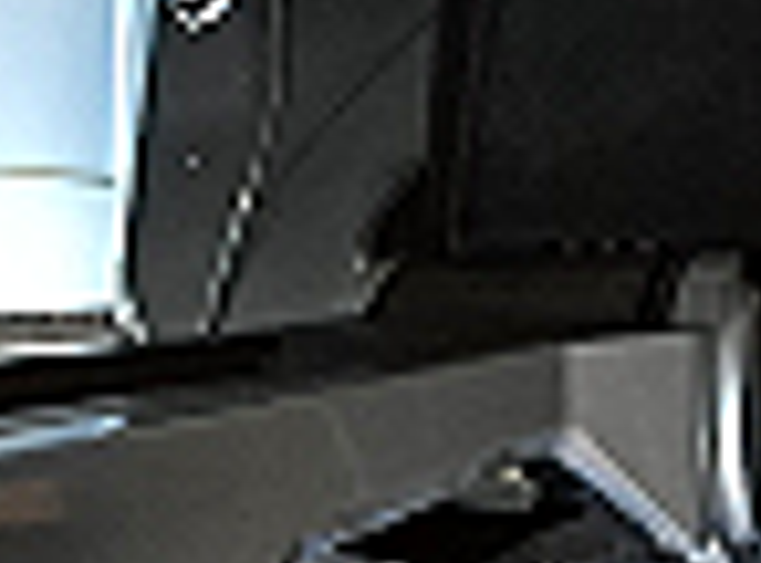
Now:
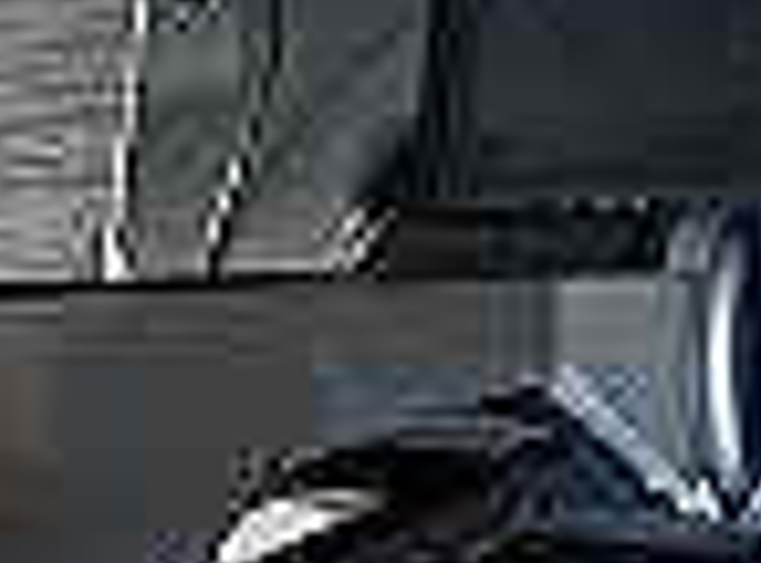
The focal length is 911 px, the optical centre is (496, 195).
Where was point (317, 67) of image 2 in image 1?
[320, 101]
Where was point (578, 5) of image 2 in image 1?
[586, 43]
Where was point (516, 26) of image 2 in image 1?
[523, 63]
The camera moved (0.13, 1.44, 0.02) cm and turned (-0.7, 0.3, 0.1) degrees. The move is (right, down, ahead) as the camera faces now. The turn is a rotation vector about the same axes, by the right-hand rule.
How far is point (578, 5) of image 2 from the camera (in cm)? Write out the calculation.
Match in image 1: (586, 43)
Lens distortion: small
Corrected for the turn = (586, 43) rotated by (0.7, -0.3, -0.1) degrees = (581, 31)
Shift in y = 31 − 5 = 26 px
Pixels from centre = 31 − 195 = -164 px
Depth = (focal length × move down − pixels from centre × move ahead) / shift = (911 × 1.44 − (-164) × 0.02) / 26 = (1311.84 − (-3.28)) / 26 = 1315.12 / 26 = 50.6 cm
